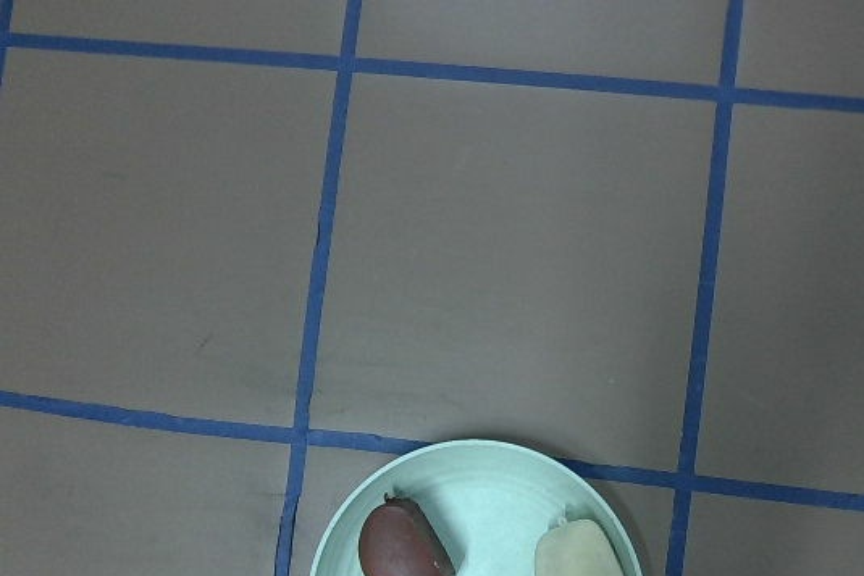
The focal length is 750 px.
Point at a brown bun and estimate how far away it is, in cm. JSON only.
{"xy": [402, 552], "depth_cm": 43.0}
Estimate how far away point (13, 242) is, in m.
0.501
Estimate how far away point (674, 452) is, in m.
0.461
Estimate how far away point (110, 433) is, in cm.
48.9
